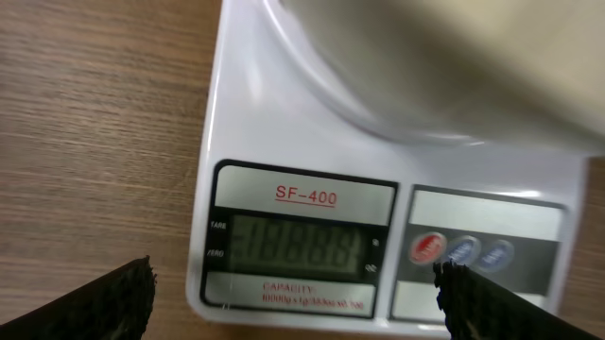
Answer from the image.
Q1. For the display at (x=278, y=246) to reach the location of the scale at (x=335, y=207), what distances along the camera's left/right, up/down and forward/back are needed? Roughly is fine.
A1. 2 cm to the right, then 1 cm up, then 0 cm forward

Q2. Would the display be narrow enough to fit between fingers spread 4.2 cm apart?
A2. Yes

